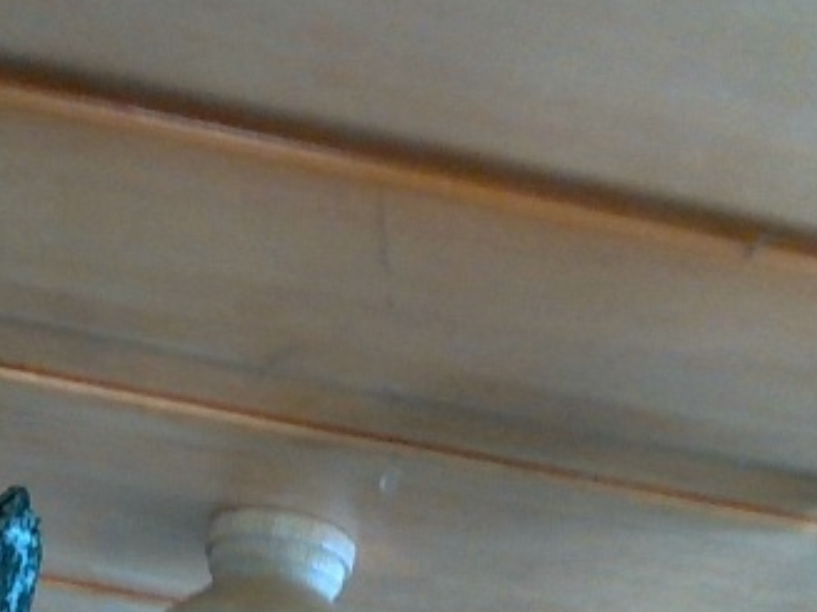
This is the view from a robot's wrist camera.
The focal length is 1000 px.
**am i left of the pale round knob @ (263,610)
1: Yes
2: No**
2

